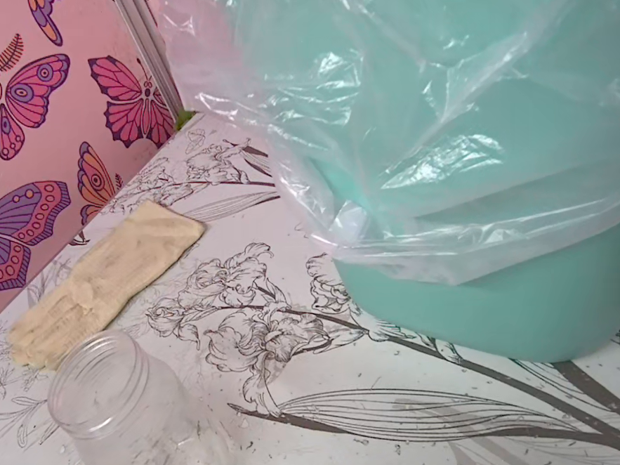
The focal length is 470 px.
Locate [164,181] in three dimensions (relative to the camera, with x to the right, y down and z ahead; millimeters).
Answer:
(-210, -68, 656)

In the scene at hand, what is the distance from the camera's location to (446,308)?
0.320m

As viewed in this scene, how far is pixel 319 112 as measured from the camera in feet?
0.665

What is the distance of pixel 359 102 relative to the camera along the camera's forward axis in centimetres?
20.0

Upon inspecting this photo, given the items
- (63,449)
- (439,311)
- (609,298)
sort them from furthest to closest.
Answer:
(63,449) > (439,311) > (609,298)

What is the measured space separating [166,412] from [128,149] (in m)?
0.607

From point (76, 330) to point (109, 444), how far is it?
27.4cm

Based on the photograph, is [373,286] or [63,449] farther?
[63,449]

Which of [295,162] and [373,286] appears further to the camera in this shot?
[373,286]

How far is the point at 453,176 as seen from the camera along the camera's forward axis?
0.217 metres

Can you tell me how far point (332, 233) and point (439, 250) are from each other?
53 mm

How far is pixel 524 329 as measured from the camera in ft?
0.998

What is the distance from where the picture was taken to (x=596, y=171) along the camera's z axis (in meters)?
0.214

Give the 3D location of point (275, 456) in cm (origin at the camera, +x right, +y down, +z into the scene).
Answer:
(-2.5, 14.7, 32.5)

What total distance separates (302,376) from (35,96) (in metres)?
0.557

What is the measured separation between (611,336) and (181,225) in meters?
0.409

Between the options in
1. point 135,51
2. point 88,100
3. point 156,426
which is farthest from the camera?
point 135,51

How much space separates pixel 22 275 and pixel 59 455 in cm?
37.5

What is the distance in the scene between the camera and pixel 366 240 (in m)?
0.258

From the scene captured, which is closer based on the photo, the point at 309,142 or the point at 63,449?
the point at 309,142

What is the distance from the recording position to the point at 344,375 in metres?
0.358

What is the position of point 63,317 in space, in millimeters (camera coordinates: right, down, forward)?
(-281, 90, 491)

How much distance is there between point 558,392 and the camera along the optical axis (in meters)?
0.316
